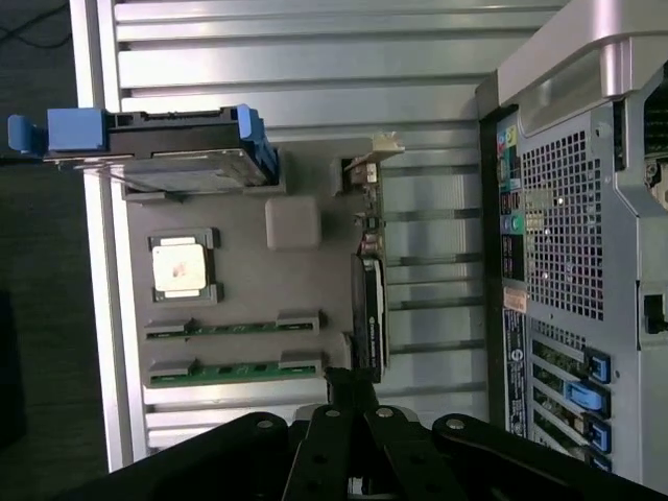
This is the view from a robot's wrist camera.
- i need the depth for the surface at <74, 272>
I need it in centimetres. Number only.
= 119.9
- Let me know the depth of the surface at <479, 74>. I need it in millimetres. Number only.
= 363
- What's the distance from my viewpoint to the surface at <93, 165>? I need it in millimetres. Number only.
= 216
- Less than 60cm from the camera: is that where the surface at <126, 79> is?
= Yes.
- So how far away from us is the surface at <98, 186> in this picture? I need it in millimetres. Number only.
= 355
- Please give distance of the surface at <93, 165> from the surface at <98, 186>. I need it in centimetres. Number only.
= 15.9
